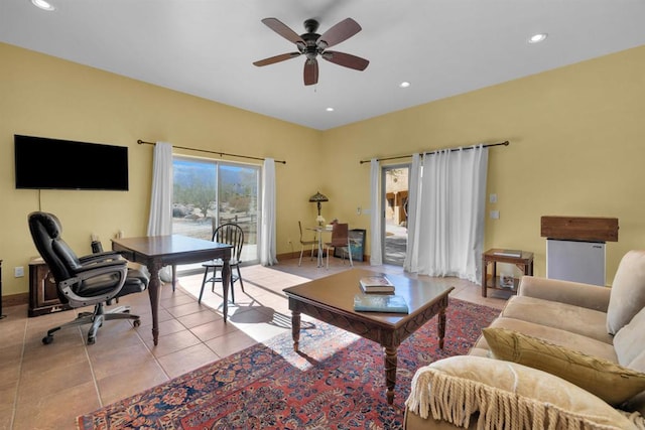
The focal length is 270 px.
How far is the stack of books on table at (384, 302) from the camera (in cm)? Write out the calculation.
Opposite edges: (353, 303), (408, 306)
Real span ≈ 35.9 cm
Apparent span = √((408 − 353)² + (306 − 303)²) = 55 px
Distance from the camera = focal length × real span / apparent span = 270 × 35.9 / 55 = 176.2 cm
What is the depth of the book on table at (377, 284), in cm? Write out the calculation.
Opposite edges: (359, 285), (394, 286)
Real span ≈ 26.7 cm
Apparent span = √((394 − 359)² + (286 − 285)²) = 35 px
Distance from the camera = focal length × real span / apparent span = 270 × 26.7 / 35 = 206.0 cm
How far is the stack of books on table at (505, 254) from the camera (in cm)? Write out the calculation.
Opposite edges: (493, 252), (521, 254)
Real span ≈ 36.2 cm
Apparent span = √((521 − 493)² + (254 − 252)²) = 28 px
Distance from the camera = focal length × real span / apparent span = 270 × 36.2 / 28 = 349.1 cm
